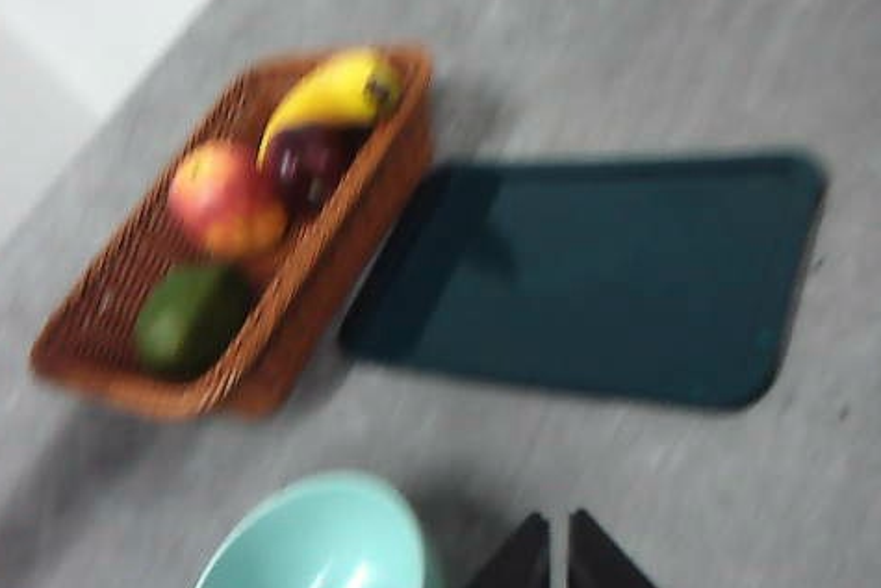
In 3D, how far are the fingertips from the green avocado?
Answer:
Roughly 448 mm.
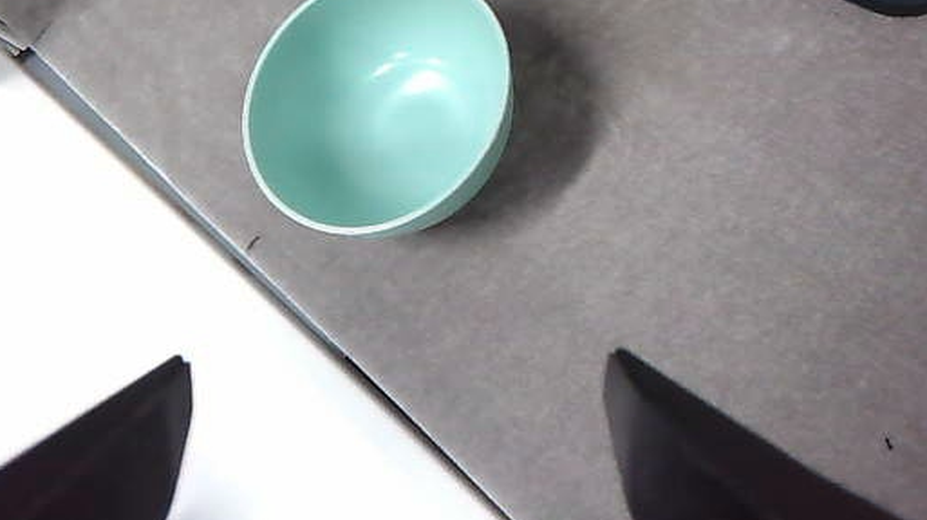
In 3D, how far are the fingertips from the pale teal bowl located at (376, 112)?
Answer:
Roughly 274 mm.
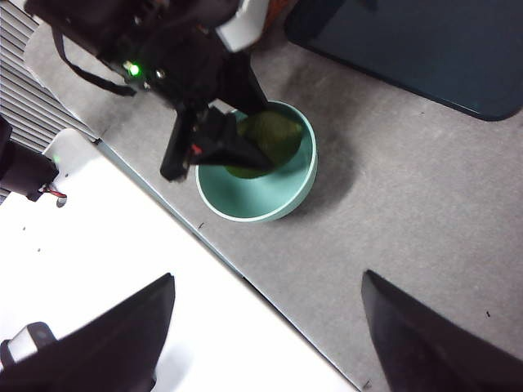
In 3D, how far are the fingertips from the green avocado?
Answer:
Roughly 211 mm.
